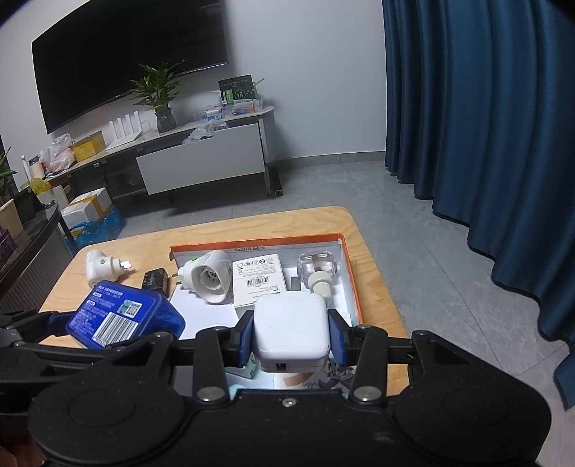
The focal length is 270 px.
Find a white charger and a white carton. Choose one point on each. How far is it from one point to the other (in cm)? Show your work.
White charger: at (290, 322), depth ≈ 12.3 cm
White carton: at (258, 276), depth ≈ 29.2 cm
Difference in the image plane ≈ 3.5 cm
Depth difference = 29.2 − 12.3 = 16.9 cm
Distance = √(difference in the image plane² + depth difference²) = √(3.5² + 16.9²) = 17.3 cm
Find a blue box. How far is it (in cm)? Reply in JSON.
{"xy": [116, 311], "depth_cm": 15.4}
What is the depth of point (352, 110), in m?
1.367
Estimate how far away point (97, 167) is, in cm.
110.2
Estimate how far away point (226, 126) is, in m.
1.043
